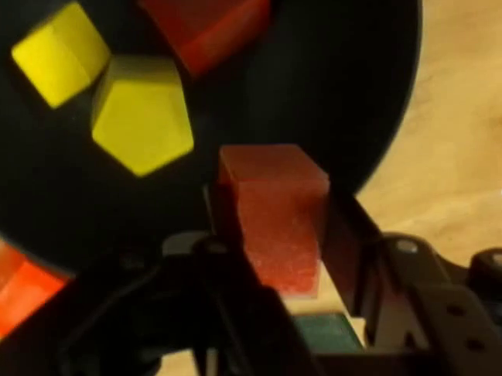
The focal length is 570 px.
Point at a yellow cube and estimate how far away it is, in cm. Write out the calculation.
Position in the image: (62, 52)
Opposite edges: (29, 80), (97, 31)
Apparent size = sqrt((97 - 29)^2 + (80 - 31)^2) = 84 px
Physical size: about 3.5 cm
Depth = focal length * physical size / apparent size = 570 * 3.5 / 84 = 23.8 cm
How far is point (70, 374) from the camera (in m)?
0.091
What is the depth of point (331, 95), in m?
0.233
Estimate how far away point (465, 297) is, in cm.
10.1
